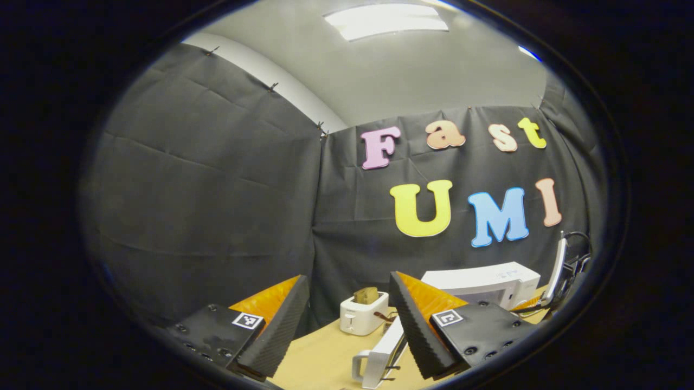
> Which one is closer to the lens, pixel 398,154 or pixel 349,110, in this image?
pixel 398,154
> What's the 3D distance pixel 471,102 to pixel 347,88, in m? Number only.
2.06
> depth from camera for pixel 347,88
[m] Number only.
2.29
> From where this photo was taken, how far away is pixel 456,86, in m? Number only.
1.68
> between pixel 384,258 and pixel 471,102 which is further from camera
pixel 471,102
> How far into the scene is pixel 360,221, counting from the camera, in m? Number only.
0.99
